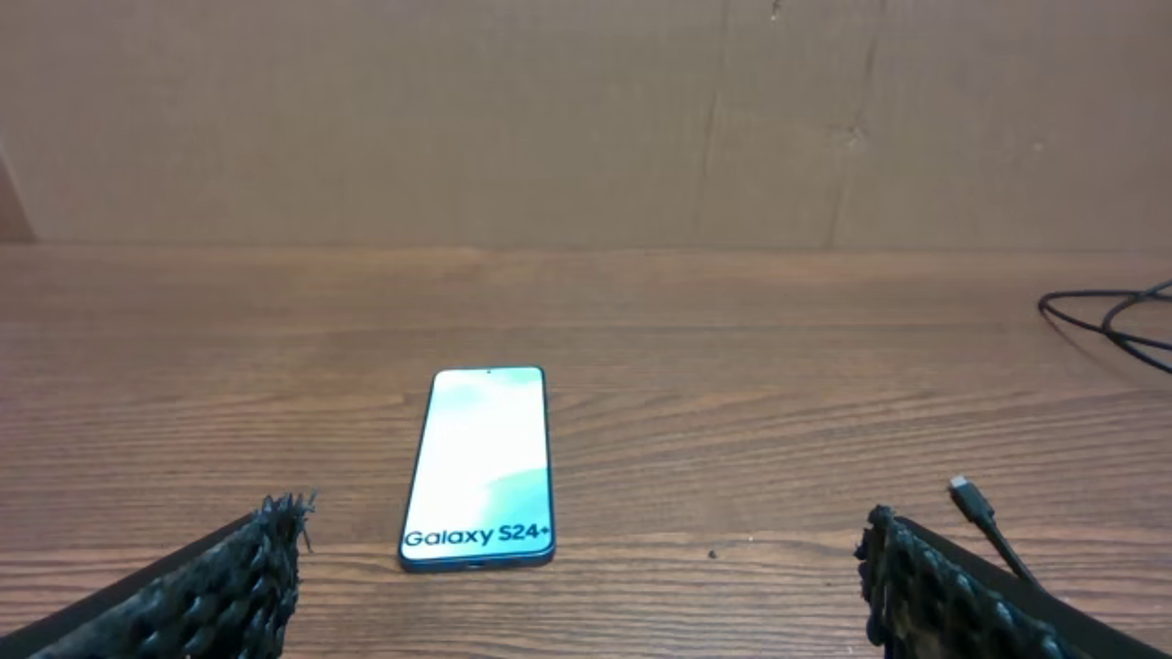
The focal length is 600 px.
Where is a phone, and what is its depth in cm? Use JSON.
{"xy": [478, 520], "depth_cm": 29.8}
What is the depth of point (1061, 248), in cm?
65.8
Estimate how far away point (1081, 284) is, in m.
0.58
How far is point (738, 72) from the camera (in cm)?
55.0
